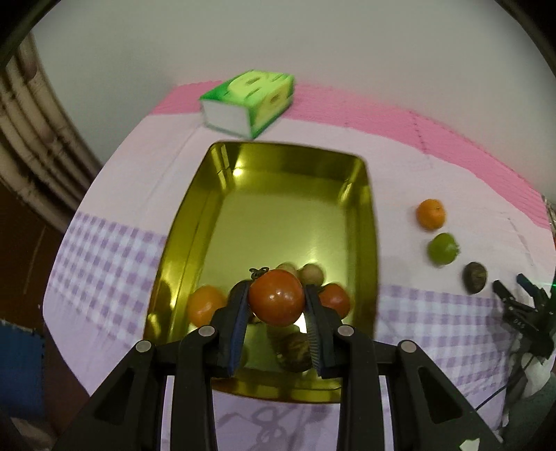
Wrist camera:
Question: I'm wondering how far pixel (354, 216) is from pixel (393, 334). (in millimeters) Leave out the unit.
Answer: 138

Question: Work out how far pixel (209, 304) is from pixel (289, 198). (in millimeters) Leave out the unit.
Answer: 145

Question: Depth reading at pixel (289, 198)? (in millimeters) Leave out the unit.
Answer: 243

